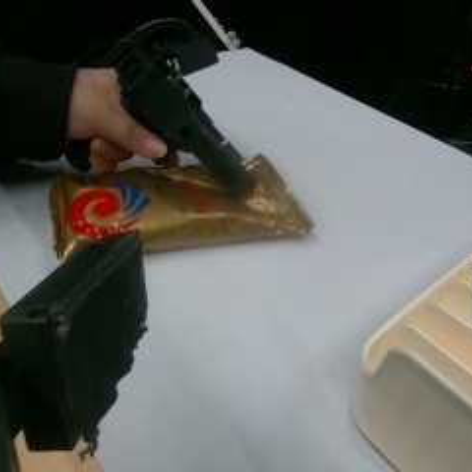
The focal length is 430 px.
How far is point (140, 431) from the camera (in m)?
0.222
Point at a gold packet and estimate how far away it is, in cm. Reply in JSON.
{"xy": [170, 201], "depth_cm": 32.1}
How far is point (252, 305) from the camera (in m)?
0.298
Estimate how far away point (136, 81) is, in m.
0.297
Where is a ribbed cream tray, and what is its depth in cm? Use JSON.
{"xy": [447, 417], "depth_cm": 16.9}
